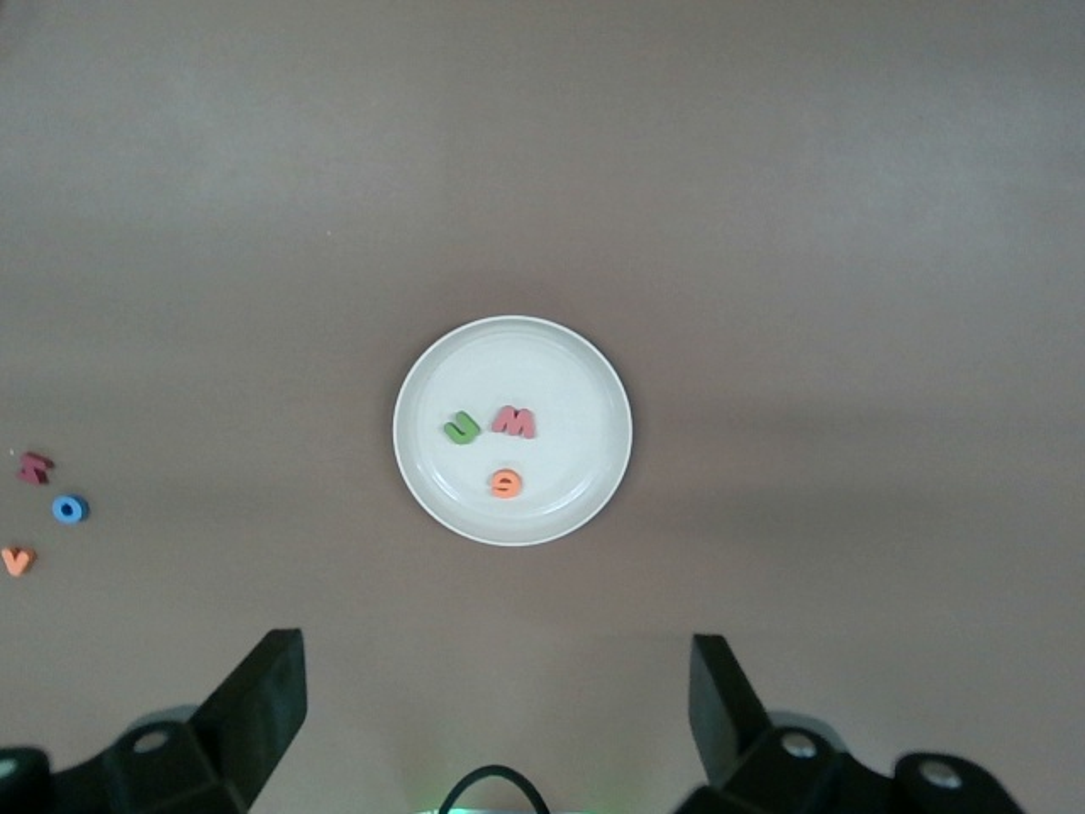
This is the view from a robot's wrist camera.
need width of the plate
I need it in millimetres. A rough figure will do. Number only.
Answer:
201
